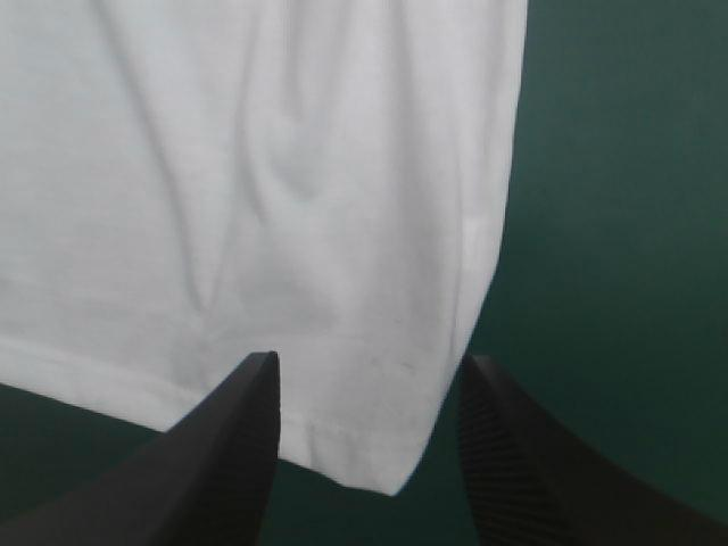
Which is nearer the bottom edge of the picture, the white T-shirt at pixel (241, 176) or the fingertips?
the fingertips
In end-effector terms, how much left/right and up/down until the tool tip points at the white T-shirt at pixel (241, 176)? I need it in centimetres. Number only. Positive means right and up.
-4.8, 2.2
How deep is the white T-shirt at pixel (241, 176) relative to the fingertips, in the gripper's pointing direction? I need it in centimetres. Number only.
10.8
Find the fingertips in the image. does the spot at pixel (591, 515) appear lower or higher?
lower
